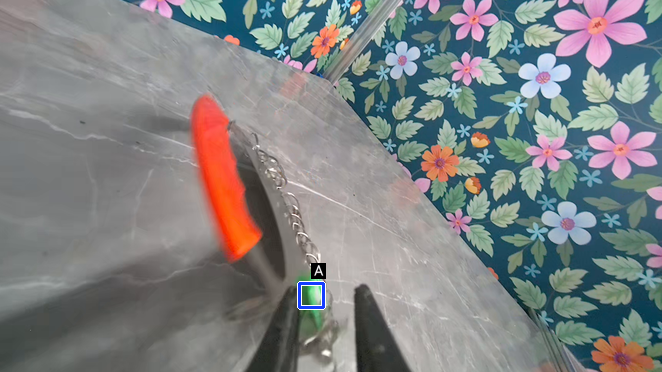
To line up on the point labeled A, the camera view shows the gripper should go up.
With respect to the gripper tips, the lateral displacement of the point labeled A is 0.2 in to the left.
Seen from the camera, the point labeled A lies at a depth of 3.1 in.
